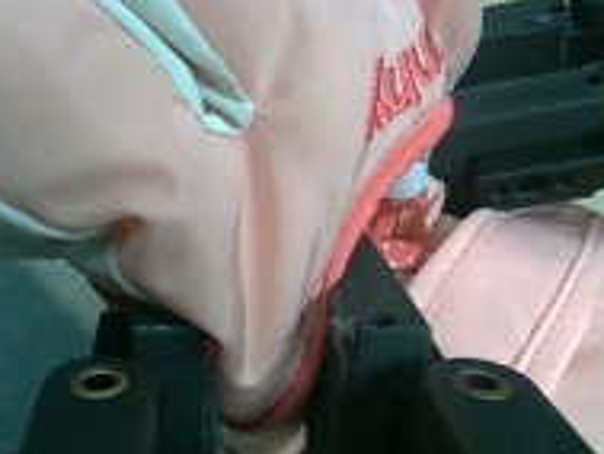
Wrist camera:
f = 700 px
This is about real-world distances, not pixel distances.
distance from the spot at pixel (81,241) to the spot at pixel (599,46) is roughly 11.8 centimeters
The depth of the spot at pixel (554,36) exceeds that of the spot at pixel (81,241) by 7.0 centimeters.
Of the spot at pixel (359,161) and the spot at pixel (538,177), the one in front from the camera's view is the spot at pixel (359,161).
Measured from the camera, the spot at pixel (36,203) is 6.8 centimeters away.
